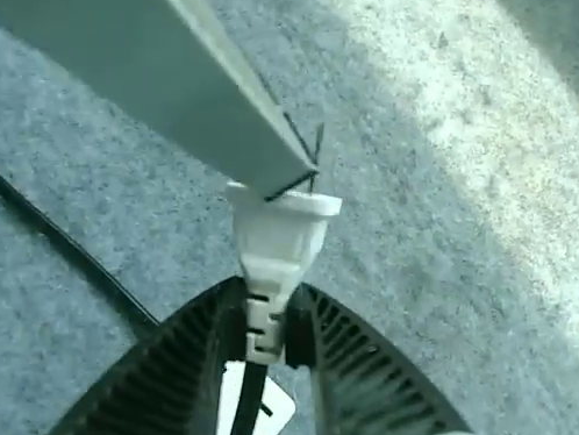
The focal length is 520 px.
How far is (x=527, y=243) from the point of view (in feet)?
0.812

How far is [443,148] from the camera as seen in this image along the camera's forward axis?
0.836 feet

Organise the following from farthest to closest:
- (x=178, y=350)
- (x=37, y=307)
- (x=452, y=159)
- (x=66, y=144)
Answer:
(x=452, y=159) → (x=66, y=144) → (x=37, y=307) → (x=178, y=350)

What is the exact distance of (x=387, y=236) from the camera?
236 mm

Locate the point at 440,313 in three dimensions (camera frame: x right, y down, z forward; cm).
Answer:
(6.6, 4.2, 22.9)

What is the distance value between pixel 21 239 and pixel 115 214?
3.5cm

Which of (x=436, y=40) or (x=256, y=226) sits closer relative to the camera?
(x=256, y=226)

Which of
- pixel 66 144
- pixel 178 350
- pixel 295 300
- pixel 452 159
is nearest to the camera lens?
pixel 178 350

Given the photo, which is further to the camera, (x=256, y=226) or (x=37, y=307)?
(x=37, y=307)

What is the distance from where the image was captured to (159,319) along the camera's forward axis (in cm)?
20.8

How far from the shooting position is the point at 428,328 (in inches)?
8.92

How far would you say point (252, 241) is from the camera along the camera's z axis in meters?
0.124

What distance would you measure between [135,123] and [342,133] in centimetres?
9.4

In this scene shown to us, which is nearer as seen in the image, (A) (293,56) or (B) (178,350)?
(B) (178,350)

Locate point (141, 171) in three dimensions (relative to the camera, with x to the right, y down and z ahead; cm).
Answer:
(-6.3, -2.0, 22.4)

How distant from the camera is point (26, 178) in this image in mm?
214

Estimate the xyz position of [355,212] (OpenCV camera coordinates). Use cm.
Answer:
(3.0, -0.2, 23.6)

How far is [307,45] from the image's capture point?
0.257 meters

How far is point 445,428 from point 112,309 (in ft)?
0.500

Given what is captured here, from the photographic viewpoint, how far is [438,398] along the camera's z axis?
9.0 centimetres

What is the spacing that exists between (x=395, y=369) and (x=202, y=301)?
44 mm

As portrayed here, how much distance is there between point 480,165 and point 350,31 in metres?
0.094

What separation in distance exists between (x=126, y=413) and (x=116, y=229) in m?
0.139
